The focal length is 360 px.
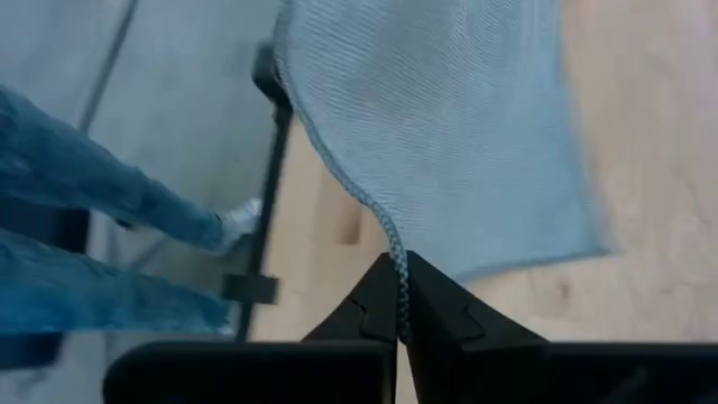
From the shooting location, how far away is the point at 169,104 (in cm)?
138.6

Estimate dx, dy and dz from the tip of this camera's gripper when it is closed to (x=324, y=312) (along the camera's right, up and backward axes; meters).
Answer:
(-0.041, -0.077, -0.209)

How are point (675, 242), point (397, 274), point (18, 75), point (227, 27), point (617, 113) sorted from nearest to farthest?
point (397, 274), point (675, 242), point (617, 113), point (227, 27), point (18, 75)

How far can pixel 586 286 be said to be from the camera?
0.875ft

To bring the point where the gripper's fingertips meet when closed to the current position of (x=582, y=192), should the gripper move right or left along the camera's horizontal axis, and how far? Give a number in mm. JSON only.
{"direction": "right", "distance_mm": 167}

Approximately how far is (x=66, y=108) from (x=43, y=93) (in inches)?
8.69

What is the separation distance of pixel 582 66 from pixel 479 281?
0.211m

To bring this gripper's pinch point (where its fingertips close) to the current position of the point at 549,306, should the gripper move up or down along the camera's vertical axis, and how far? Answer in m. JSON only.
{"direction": "down", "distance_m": 0.058}

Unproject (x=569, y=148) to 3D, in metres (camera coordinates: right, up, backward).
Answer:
(0.174, 0.046, -0.299)

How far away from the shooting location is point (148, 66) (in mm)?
1508

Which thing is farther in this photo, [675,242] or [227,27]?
[227,27]

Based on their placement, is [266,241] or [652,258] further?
[266,241]

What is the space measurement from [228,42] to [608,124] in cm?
142.5

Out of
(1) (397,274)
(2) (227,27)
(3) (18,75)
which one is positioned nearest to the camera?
(1) (397,274)

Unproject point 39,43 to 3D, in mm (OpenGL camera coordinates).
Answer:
(-1626, 819, -1825)

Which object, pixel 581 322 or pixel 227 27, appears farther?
pixel 227 27

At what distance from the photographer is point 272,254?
0.351 metres

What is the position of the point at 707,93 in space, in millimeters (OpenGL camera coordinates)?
(273, 87, -282)

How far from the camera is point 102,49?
1.659 metres

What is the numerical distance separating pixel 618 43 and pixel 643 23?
27mm

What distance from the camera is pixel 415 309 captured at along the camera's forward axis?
81 millimetres

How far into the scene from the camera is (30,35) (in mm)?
1872

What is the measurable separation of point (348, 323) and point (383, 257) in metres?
0.038

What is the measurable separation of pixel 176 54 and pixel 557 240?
1633 mm

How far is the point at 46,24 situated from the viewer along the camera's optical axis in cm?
186.2

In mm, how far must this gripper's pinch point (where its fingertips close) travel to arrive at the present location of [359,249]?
219

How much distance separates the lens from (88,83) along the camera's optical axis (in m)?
1.607
